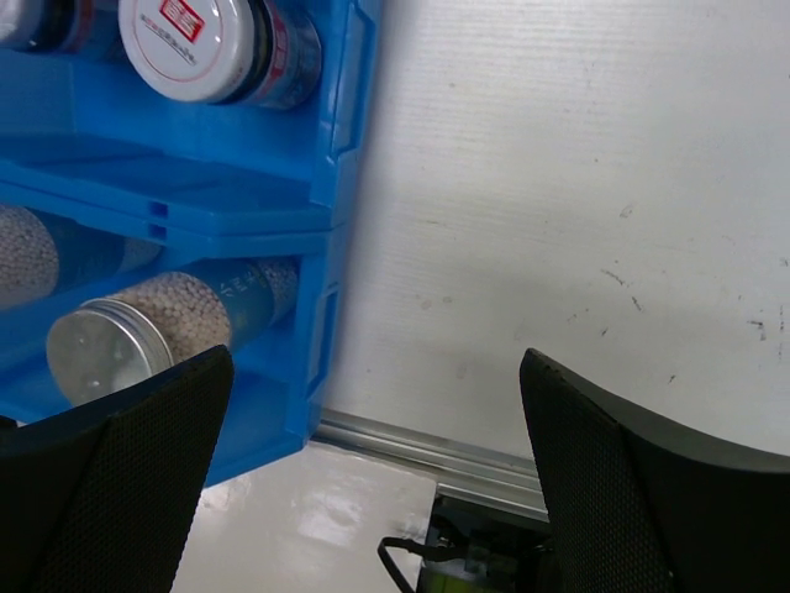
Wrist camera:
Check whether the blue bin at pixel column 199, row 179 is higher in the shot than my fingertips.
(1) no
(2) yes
2
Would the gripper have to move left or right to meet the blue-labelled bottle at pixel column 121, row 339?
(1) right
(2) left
2
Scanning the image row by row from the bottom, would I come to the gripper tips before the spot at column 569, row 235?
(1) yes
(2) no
1
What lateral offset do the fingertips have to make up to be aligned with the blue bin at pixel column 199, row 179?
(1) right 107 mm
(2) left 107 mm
2
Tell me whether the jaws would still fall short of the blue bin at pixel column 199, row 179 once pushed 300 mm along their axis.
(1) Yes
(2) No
2
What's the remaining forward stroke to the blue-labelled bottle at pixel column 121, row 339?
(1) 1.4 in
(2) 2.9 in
1
